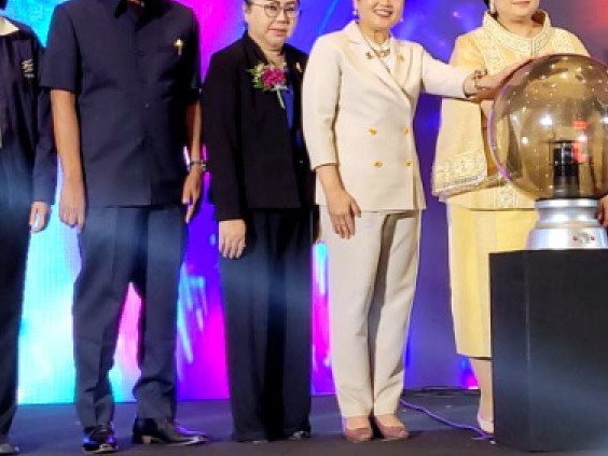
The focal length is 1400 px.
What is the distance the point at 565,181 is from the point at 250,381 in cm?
119

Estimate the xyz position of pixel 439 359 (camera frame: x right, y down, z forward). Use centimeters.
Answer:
(56, 55, 582)

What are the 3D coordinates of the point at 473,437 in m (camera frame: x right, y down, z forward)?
(0.49, 0.61, 4.07)

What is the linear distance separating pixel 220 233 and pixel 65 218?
455 mm

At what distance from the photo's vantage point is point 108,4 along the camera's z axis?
14.1 ft

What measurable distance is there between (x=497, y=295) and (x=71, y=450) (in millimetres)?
1322

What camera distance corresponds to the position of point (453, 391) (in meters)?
5.70

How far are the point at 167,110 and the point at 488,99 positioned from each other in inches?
38.6

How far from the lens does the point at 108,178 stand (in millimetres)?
4228

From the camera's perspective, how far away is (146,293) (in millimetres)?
4276

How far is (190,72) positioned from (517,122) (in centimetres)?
116

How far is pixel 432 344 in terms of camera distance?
5.82m

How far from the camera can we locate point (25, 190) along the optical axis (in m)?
4.22

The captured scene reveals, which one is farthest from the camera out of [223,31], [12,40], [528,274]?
[223,31]

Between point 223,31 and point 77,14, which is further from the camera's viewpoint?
point 223,31

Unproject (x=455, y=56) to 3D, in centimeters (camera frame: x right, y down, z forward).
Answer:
(47, -54, 437)

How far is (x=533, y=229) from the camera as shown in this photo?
3.81 meters

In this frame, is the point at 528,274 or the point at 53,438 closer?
the point at 528,274

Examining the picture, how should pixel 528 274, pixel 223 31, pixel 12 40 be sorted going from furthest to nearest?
1. pixel 223 31
2. pixel 12 40
3. pixel 528 274

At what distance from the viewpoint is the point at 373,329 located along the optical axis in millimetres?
4374

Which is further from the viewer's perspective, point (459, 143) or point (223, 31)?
point (223, 31)

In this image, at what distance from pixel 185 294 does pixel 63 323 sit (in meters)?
0.48

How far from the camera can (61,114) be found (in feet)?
14.0
